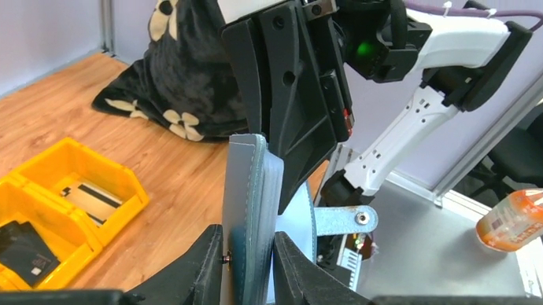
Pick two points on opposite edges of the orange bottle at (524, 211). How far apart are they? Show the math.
Real size ~ 10.8 cm
Edge pixels: (512, 193), (540, 235)
Size in pixels = sqrt((540 - 512)**2 + (235 - 193)**2) = 50 px
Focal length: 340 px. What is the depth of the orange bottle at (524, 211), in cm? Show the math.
Depth = focal length * real size / size in pixels = 340 * 10.8 / 50 = 73.4 cm
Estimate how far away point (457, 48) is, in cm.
38.7
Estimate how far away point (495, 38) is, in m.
0.403
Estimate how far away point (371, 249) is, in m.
0.706
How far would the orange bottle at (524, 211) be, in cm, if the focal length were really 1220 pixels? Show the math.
Depth = focal length * real size / size in pixels = 1220 * 10.8 / 50 = 263.5 cm
